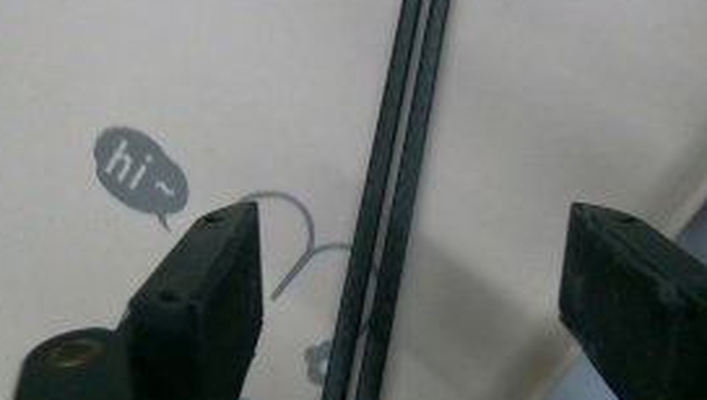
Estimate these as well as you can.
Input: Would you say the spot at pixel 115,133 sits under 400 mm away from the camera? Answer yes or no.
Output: Yes.
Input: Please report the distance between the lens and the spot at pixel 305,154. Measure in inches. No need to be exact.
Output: Approximately 6 in.
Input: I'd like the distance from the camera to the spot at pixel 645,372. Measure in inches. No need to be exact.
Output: Approximately 3 in.
